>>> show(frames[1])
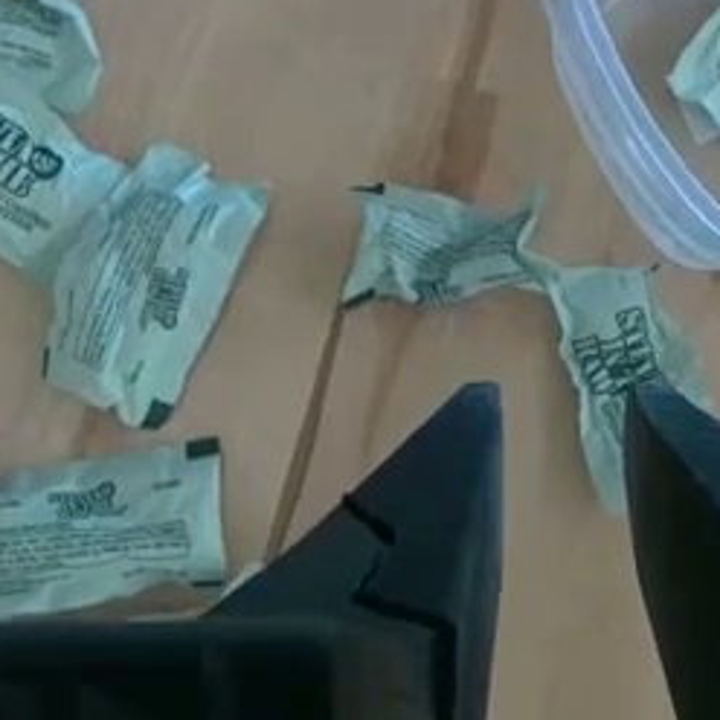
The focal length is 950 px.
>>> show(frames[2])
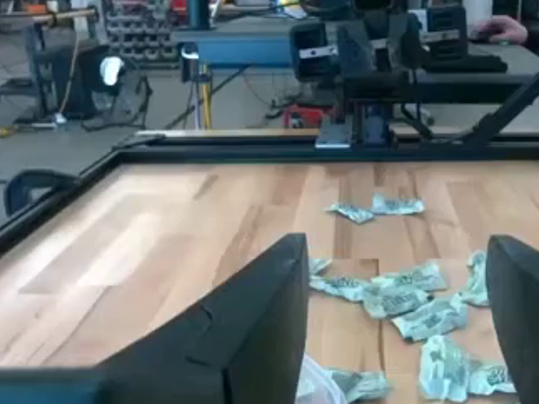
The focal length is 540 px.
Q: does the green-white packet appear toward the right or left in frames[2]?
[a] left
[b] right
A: [b]
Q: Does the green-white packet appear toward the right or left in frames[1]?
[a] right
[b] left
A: [b]
